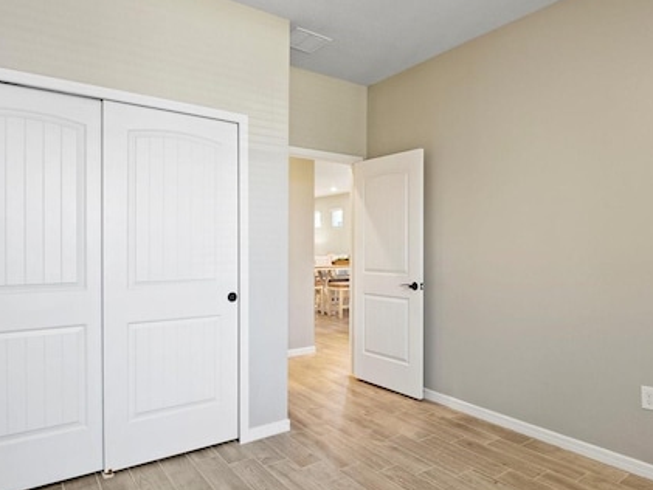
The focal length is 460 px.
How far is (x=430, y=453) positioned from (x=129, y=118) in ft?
8.84

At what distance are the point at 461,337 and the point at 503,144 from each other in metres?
1.51

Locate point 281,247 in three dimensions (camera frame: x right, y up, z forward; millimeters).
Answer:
(-298, -22, 3282)

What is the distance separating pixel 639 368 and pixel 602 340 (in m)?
0.25

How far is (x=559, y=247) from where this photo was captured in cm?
285

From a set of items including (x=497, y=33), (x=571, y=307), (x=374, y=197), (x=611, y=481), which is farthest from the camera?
(x=374, y=197)

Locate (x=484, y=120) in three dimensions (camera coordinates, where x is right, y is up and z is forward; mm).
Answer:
(1206, 939, 3368)

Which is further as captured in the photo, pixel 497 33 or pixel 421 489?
pixel 497 33

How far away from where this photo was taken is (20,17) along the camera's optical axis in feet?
8.35

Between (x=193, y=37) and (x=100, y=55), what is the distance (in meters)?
0.55

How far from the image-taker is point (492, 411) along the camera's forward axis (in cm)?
325

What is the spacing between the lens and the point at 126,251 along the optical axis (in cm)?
279

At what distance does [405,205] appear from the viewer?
3.90 metres

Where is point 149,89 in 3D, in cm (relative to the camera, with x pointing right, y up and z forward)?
(-101, 91, 285)

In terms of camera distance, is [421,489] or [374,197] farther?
[374,197]

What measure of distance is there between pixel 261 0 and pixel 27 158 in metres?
1.67

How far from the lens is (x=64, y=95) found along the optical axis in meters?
2.66

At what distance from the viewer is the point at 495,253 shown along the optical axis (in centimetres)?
327

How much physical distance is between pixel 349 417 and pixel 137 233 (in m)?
1.96

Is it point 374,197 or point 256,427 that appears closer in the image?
point 256,427

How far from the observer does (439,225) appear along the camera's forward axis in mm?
3750

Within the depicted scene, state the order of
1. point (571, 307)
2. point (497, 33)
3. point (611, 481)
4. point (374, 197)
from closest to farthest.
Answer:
point (611, 481) → point (571, 307) → point (497, 33) → point (374, 197)

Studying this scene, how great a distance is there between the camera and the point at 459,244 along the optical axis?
356 centimetres
